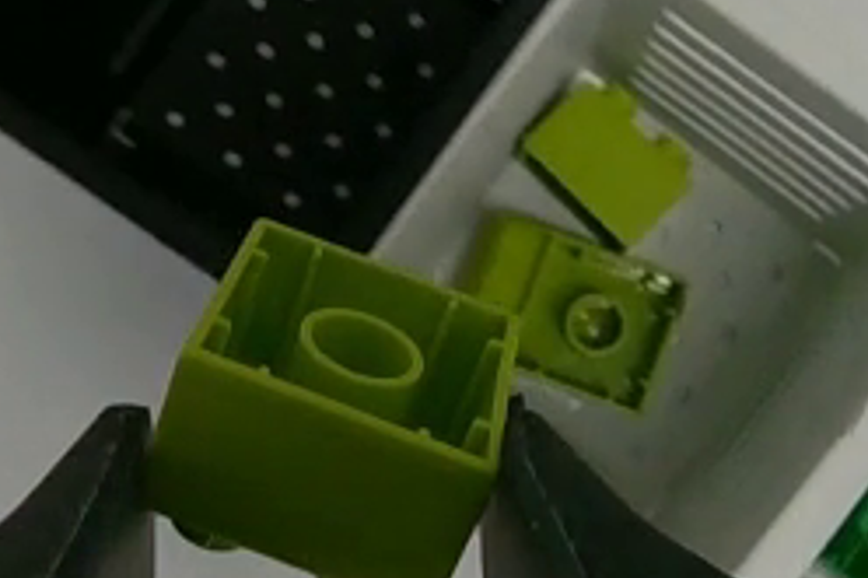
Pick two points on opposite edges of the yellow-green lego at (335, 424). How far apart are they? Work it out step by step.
True size ~ 3.1 cm
Edges: (284, 557), (395, 269)
Size in pixels = sqrt((395 - 284)**2 + (557 - 269)**2) = 309 px
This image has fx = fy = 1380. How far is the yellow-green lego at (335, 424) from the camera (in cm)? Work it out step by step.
Distance = focal length * true size / size in pixels = 1380 * 3.1 / 309 = 13.8 cm
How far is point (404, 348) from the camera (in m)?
0.14
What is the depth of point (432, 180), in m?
0.22
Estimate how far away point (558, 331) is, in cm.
30.3
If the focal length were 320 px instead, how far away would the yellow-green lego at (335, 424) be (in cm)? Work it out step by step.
Distance = focal length * true size / size in pixels = 320 * 3.1 / 309 = 3.2 cm
